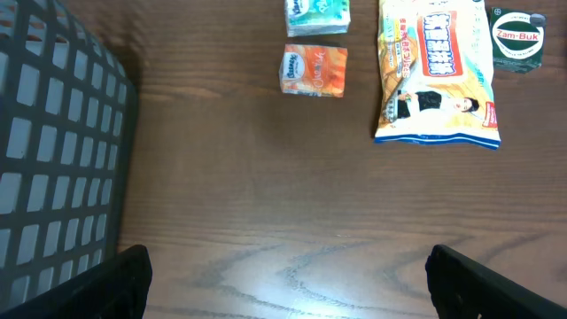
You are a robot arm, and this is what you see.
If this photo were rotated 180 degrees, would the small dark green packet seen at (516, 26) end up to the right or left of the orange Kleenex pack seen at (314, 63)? left
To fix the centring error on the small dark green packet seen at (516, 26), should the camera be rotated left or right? right
